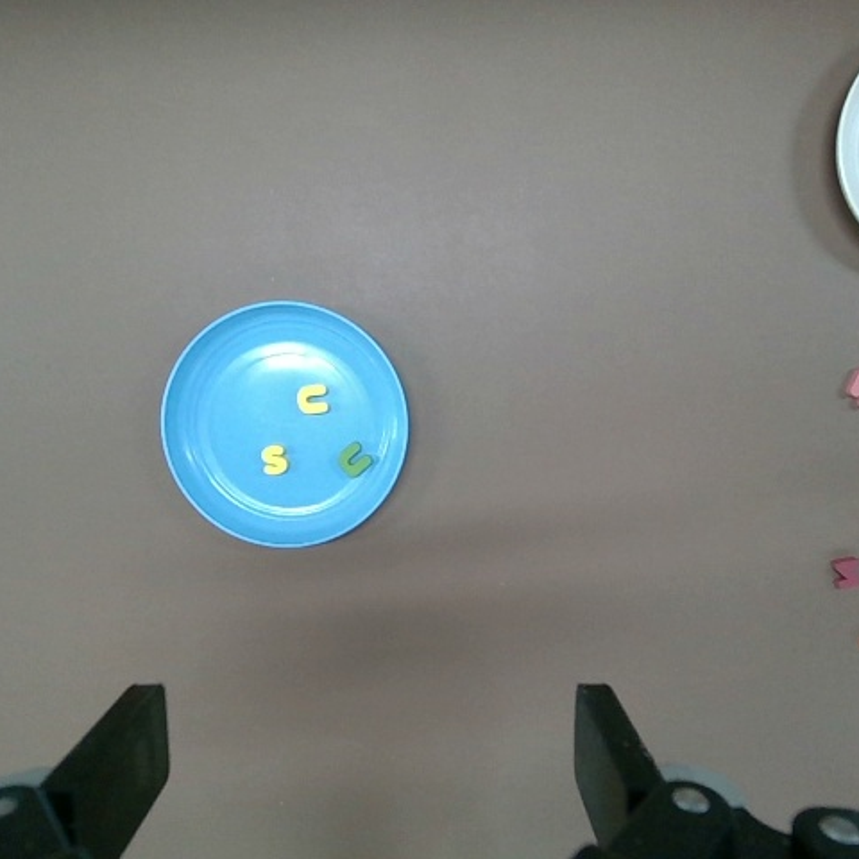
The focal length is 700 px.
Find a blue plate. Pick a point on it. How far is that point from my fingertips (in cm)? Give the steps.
Where the fingertips would meet: pixel (373, 699), depth ~ 16.4 cm
Blue plate: pixel (287, 407), depth ~ 57.1 cm
Ahead = object depth - fingertip depth = 57.1 - 16.4 = 40.7 cm
Right of the fingertips ~ -9.6 cm
Down from the fingertips ~ -8.7 cm
Straight-line distance = sqrt(ahead**2 + right**2 + down**2) = sqrt(40.7**2 + (-9.6)**2 + (-8.7)**2) = 42.7 cm
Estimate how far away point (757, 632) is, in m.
0.60
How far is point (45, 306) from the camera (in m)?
0.57
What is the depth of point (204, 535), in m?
0.59
